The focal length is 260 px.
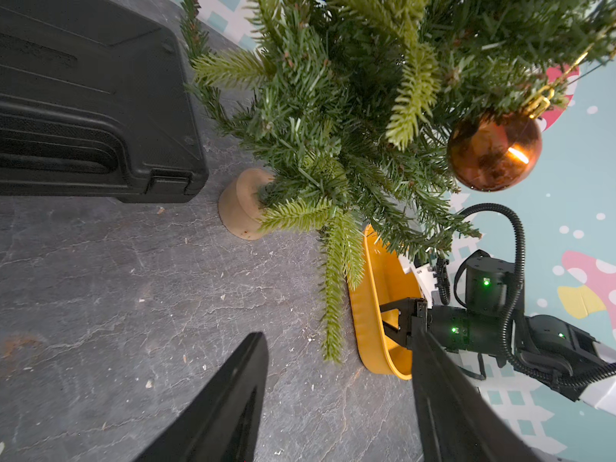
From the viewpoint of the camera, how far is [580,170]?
559 mm

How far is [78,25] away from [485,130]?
1.046 ft

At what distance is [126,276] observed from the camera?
258 millimetres

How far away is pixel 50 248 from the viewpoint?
0.763 feet

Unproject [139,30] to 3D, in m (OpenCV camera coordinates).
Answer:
(-0.162, -0.183, 0.264)

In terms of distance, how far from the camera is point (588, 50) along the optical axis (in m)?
0.108

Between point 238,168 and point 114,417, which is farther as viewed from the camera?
point 238,168

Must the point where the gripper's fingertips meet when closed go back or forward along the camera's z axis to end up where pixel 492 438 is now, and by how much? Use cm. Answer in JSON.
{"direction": "back", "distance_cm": 4.3}

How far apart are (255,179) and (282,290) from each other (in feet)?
0.483

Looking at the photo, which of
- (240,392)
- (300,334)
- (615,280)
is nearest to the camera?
(240,392)

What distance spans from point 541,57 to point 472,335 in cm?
32.8

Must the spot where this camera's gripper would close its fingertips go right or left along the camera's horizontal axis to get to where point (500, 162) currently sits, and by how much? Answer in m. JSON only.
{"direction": "right", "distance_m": 0.095}

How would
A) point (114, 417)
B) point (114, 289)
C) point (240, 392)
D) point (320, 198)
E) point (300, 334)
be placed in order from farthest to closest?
point (300, 334), point (114, 289), point (114, 417), point (320, 198), point (240, 392)

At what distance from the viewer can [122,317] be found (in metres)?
0.246

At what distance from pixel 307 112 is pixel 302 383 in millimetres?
307

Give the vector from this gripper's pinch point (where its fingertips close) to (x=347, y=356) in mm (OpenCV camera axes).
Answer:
(53, 136, 310)

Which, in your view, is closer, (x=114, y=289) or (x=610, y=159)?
(x=114, y=289)

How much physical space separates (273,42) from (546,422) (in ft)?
2.994

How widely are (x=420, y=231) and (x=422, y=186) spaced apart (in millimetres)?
37

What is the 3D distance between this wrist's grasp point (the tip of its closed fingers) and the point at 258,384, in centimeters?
2.7

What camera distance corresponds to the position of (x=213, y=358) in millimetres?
282

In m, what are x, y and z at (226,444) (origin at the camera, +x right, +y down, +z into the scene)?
(-0.021, 0.054, 0.073)

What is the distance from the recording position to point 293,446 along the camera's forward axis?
30.3 centimetres

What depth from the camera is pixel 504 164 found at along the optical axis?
129 mm

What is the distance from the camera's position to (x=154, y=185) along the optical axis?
250 mm

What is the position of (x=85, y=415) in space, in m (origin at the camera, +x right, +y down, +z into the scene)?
(-0.163, 0.128, 0.213)

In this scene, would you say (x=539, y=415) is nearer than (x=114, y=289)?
No
